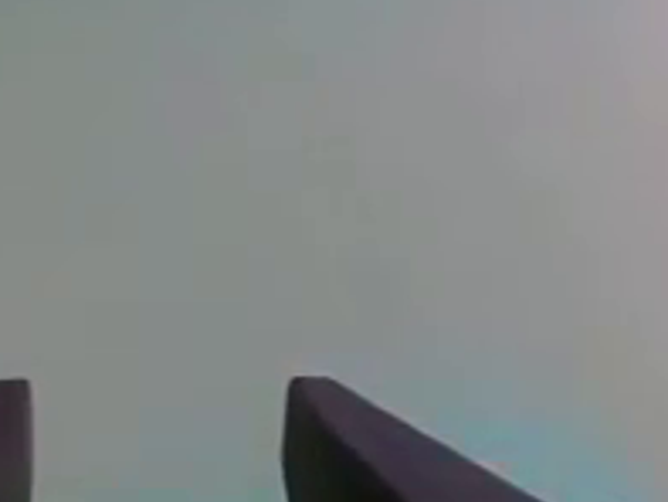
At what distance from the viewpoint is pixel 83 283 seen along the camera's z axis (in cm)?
24.8

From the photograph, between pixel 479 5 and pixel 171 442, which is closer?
pixel 171 442

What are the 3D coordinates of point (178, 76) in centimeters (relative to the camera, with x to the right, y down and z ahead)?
(-4.4, -4.9, 30.9)

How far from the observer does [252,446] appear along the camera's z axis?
215 mm

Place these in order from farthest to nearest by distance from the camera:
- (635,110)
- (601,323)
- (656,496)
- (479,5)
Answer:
(479,5)
(635,110)
(601,323)
(656,496)

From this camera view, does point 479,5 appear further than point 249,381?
Yes

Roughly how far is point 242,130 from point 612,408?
0.382 feet

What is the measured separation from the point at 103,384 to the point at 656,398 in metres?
0.106

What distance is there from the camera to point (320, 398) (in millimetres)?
104

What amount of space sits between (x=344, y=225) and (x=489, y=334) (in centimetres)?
4.4

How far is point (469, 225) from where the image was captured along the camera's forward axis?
262mm

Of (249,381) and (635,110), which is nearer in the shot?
(249,381)

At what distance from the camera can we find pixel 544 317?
24.1 centimetres

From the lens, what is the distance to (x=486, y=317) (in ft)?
0.791

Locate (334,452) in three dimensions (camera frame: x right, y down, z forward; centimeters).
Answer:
(0.0, 1.7, 9.4)

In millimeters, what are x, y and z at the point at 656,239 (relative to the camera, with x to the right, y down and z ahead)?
(67, -3, 259)

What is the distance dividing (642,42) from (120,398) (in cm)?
17.6

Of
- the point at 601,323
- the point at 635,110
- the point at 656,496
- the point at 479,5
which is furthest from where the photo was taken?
the point at 479,5

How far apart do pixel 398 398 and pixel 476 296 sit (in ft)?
0.109

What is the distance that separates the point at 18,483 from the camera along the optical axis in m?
0.087

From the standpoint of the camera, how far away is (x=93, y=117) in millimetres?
296

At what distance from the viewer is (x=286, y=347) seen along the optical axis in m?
0.234

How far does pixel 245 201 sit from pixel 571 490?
10.1cm
